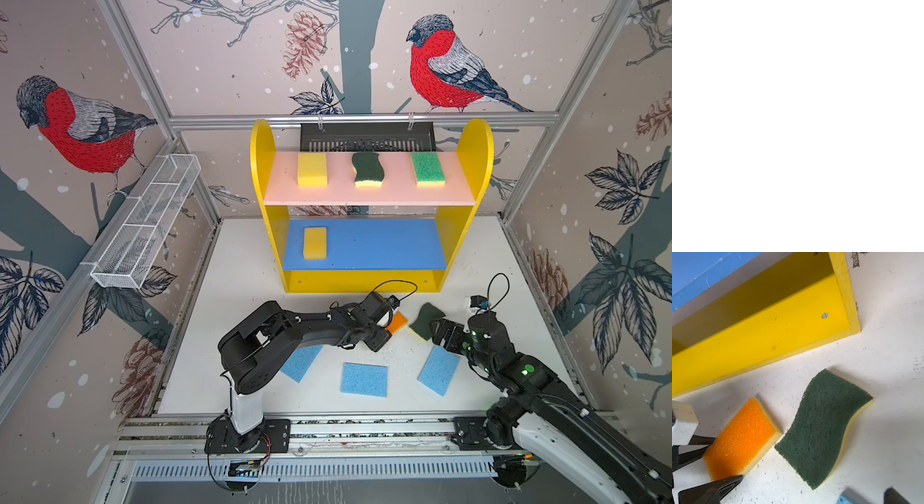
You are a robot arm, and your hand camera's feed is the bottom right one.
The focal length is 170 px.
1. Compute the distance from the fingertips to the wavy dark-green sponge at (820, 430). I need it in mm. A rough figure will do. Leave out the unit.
99
